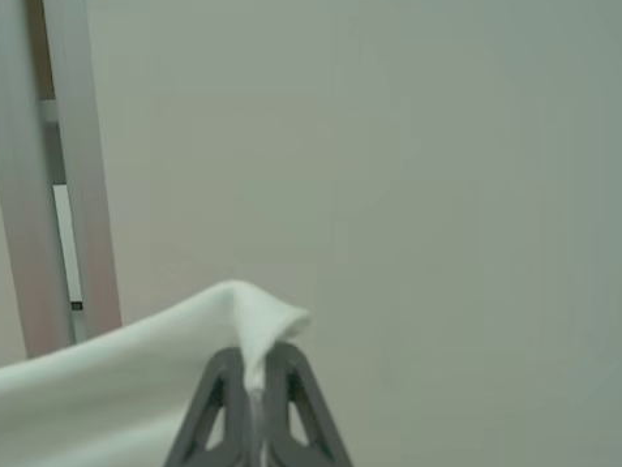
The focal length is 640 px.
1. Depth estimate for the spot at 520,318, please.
48.0 cm
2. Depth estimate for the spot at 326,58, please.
45.8 cm
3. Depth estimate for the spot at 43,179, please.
46.4 cm
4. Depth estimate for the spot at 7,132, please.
46.0 cm
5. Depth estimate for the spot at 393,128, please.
46.4 cm
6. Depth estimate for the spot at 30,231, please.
46.7 cm
